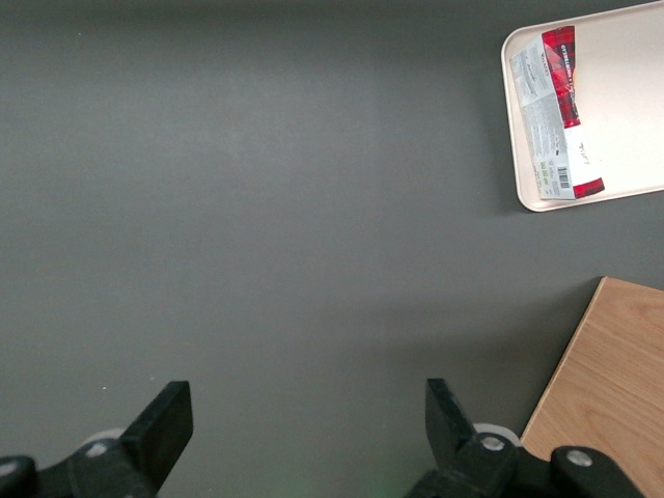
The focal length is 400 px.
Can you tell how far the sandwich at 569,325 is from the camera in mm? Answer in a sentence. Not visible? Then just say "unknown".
unknown
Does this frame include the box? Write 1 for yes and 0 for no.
1
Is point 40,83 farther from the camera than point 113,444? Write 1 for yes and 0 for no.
1
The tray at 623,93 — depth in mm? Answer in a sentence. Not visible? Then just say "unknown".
By my estimate, the tray at 623,93 is 588 millimeters from the camera.
